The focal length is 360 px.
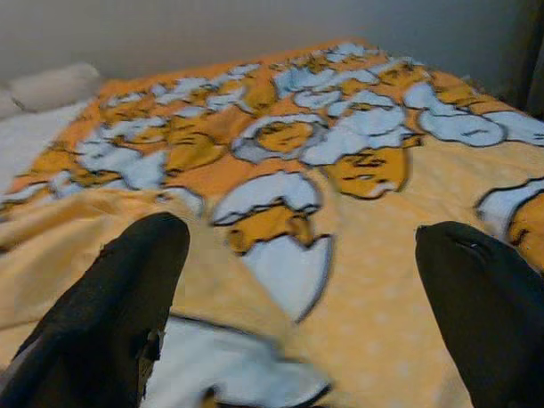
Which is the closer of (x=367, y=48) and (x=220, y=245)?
(x=220, y=245)

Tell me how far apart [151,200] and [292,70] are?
1.997ft

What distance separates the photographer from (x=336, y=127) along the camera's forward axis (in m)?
0.619

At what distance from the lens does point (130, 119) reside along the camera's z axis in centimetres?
88.5

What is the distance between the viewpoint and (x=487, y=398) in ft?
0.235

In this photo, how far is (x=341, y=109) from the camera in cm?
69.2

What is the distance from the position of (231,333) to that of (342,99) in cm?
58.3

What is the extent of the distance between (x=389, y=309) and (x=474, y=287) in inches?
9.79

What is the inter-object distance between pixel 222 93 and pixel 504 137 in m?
0.655

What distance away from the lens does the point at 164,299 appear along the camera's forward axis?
84mm

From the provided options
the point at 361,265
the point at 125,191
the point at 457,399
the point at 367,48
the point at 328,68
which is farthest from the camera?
the point at 367,48

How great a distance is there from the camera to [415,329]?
288 millimetres

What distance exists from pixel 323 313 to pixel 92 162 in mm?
539

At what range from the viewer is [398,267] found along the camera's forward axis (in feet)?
1.110

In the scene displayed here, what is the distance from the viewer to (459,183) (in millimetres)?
418

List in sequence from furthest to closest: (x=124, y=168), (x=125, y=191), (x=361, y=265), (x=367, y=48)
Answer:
(x=367, y=48)
(x=124, y=168)
(x=125, y=191)
(x=361, y=265)

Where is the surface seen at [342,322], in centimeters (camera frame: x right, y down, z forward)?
(5.9, 9.9, 30.5)

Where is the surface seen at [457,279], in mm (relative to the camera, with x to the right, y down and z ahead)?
(42, 17, 81)

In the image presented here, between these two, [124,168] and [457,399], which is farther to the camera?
[124,168]

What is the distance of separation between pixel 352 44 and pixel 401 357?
107.6cm

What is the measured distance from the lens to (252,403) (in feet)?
0.747

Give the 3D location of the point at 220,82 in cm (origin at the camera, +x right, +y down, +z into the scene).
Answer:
(-14.6, -34.2, 103.3)
